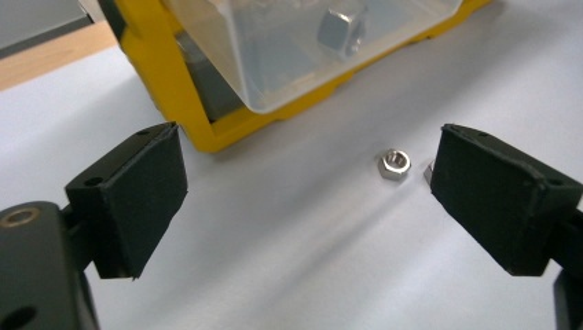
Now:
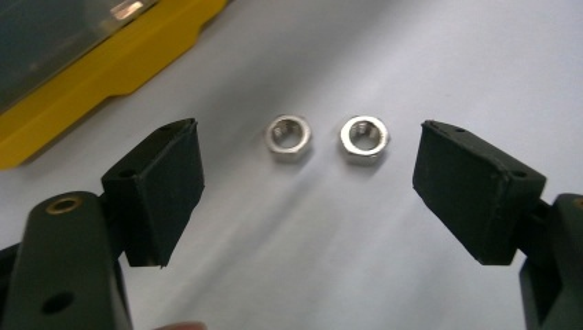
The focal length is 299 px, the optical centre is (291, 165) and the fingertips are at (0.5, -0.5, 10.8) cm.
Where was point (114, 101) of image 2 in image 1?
[278, 122]
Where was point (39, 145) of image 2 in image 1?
[232, 141]
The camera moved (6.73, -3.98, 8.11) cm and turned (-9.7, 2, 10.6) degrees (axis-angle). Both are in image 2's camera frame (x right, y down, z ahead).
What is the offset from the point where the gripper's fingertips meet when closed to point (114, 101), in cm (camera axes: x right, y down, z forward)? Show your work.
Same point in image 1: (278, 122)
Lens distortion: small
With the camera's turn undone = (278, 122) rotated by (9.7, -2, -10.6) degrees = (254, 73)
Disparity in x = 254 - 114 = 140 px
Pixels from centre = 254 - 291 = -37 px
Depth = (focal length * move right - pixels from centre * move ahead) / disparity = (299 * 6.73 - (-37) * 8.11) / 140 = (2012.27 - (-300.07)) / 140 = 2312.34 / 140 = 16.5 cm
Right of the camera = (x - centre x) * depth / focal length = (114 - 291) * 16.5 / 299 = -9.8 cm
Down from the camera = (y - centre y) * depth / focal length = (101 - 165) * 16.5 / 299 = -3.5 cm
Offset = (right, down, depth) - fingertips = (-9.8, -3.5, 16.5) - (0.5, -0.5, 10.8) = (-10.3, -3.0, 5.7) cm
Would the fingertips close on that exact spot? no
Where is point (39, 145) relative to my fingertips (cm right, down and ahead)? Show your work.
Same point in image 1: (232, 141)
Lens distortion: small
With the camera's turn undone = (232, 141) rotated by (9.7, -2, -10.6) degrees = (211, 102)
Disparity in x = 211 - 39 = 172 px
Pixels from centre = 211 - 291 = -80 px
Depth = (focal length * move right - pixels from centre * move ahead) / disparity = (299 * 6.73 - (-80) * 8.11) / 172 = (2012.27 - (-648.8)) / 172 = 2661.07 / 172 = 15.5 cm
Right of the camera ~ -13.2 cm
Down from the camera ~ -1.1 cm
Offset = (right, down, depth) - fingertips = (-13.2, -1.1, 15.5) - (0.5, -0.5, 10.8) = (-13.7, -0.6, 4.7) cm
Would the fingertips close on that exact spot? no
